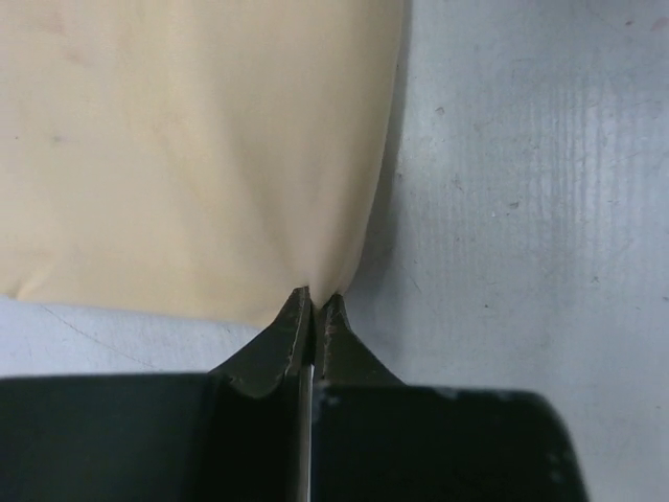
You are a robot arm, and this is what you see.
<question>Roughly how far is point (301, 255) from point (554, 89) in the actual scene (centimeters)? Tell me briefly.</question>
<answer>10.0cm or so.</answer>
<question>How far is point (654, 184) from point (370, 243) (centimeters)? Tell me briefly.</question>
<answer>Around 9.0cm.</answer>
<question>what depth is point (554, 89) at
In centimeters, please. Answer in a sentence.</question>
<answer>Point (554, 89) sits about 12.3cm away.</answer>
<question>Point (599, 23) is how far from the camera (centimeters)? Tell me briefly.</question>
<answer>Approximately 11.6cm.</answer>
<question>i need the depth for point (185, 120)
In centimeters, please. Answer in a sentence.</question>
<answer>Point (185, 120) sits about 15.6cm away.</answer>
<question>what depth is point (301, 255) at
In centimeters, please. Answer in a sentence.</question>
<answer>The camera is 15.7cm from point (301, 255).</answer>
<question>What distance is point (53, 299) from the camera at (centimeters)? Answer in a sentence.</question>
<answer>Point (53, 299) sits about 20.2cm away.</answer>
